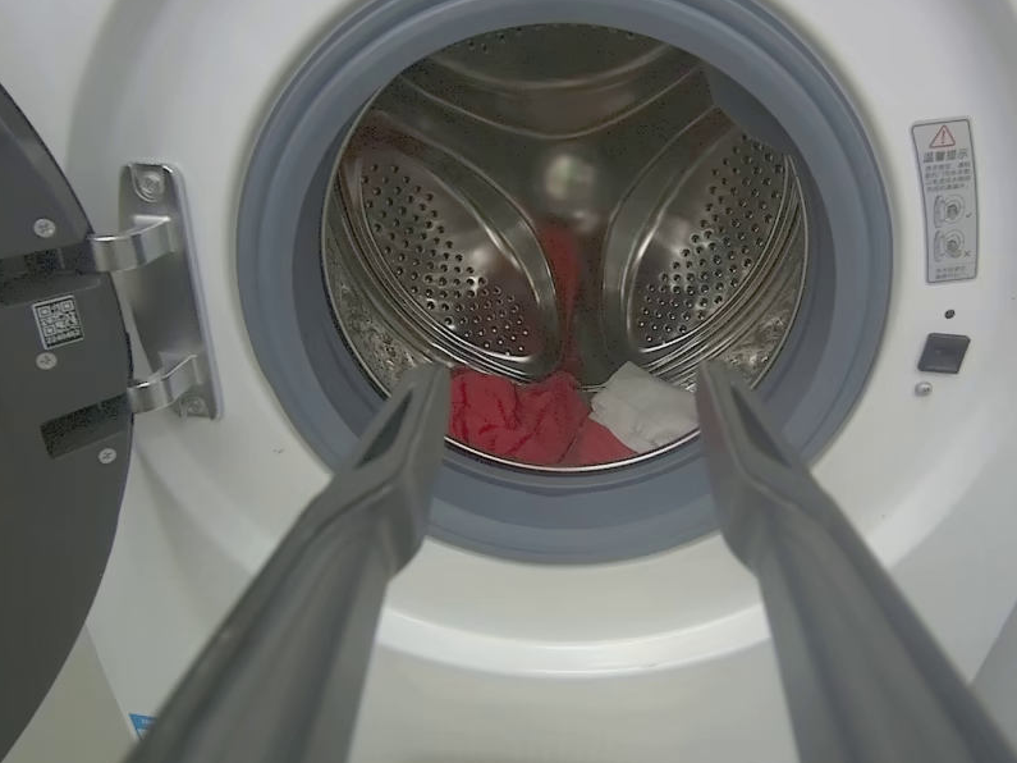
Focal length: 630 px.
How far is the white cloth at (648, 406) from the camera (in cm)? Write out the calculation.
Actual span ≈ 6.8 cm
Opposite edges: (621, 440), (667, 383)
Span in the image = sqrt((667 - 621)^2 + (440 - 383)^2) = 73 px
Distance from the camera = focal length * actual span / span in the image = 630 * 6.8 / 73 = 58.7 cm
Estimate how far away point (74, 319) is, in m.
0.277
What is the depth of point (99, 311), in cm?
28.5
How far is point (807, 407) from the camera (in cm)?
35.9
